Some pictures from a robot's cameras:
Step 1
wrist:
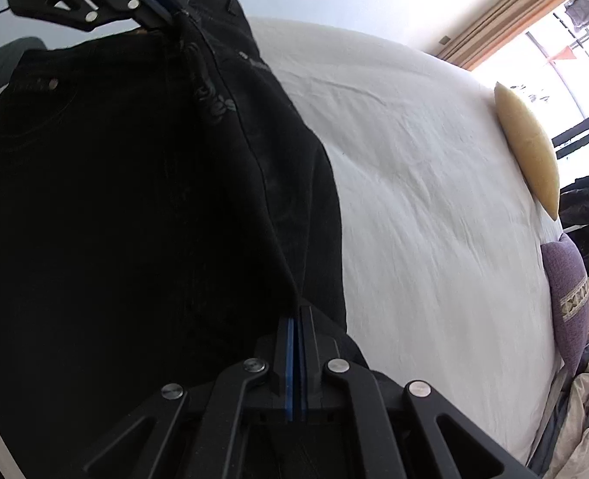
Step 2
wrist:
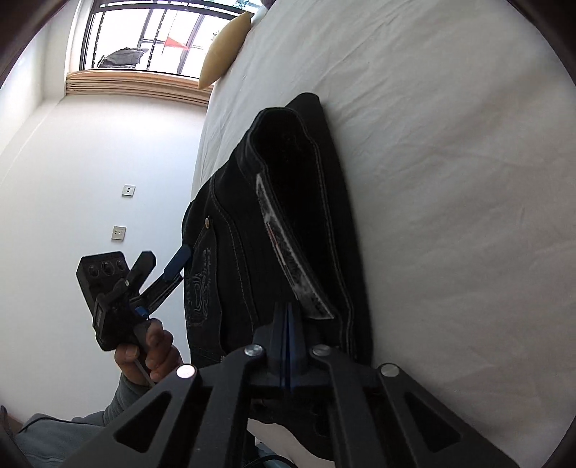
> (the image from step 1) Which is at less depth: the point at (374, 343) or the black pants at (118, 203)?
The black pants at (118, 203).
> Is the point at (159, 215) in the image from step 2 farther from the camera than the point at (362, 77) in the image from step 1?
Yes.
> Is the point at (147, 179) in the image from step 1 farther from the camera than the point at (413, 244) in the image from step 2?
Yes.
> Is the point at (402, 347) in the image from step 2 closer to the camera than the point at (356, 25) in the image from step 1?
Yes.
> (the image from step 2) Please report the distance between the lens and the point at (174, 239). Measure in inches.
53.7 inches.
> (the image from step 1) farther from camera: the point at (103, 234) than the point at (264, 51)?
No.
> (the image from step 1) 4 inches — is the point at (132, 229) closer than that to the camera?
No.
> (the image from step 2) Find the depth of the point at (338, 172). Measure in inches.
4.5 inches.
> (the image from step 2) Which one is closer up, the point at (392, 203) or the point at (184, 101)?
The point at (392, 203).
